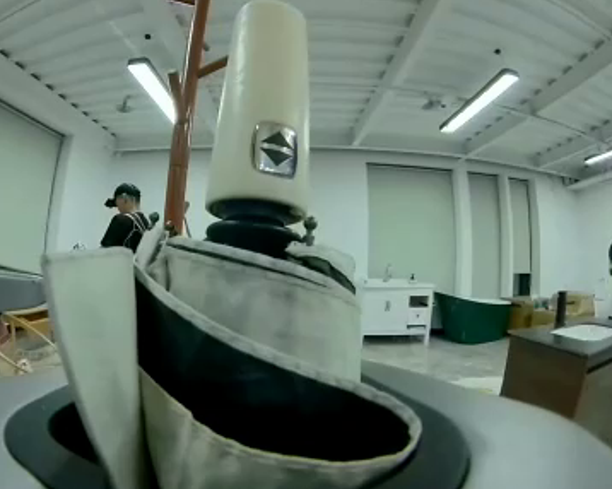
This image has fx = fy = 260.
closest to cam between point (x=149, y=89) and point (x=72, y=147)?
point (x=149, y=89)
Determine whether point (x=433, y=358) is located at a distance greater than 4m from the camera. Return a boolean.
false
From point (x=411, y=322), how far is point (x=339, y=221) (meters)? Digits only.
1.60
distance camera point (x=339, y=221)
Measure in meters. Digits only.
3.65
In this picture, how far from the camera is point (x=11, y=257) (meters)? Digits only.
1.70
